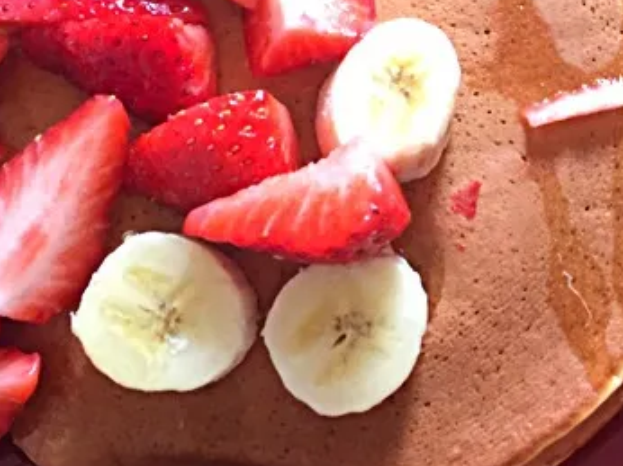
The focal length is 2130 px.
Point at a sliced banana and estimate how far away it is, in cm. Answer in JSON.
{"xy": [166, 313], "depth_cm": 36.9}
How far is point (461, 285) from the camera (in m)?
0.38
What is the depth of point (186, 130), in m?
0.37
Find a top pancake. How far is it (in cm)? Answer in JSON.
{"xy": [519, 22], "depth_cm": 38.4}
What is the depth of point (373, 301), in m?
0.37
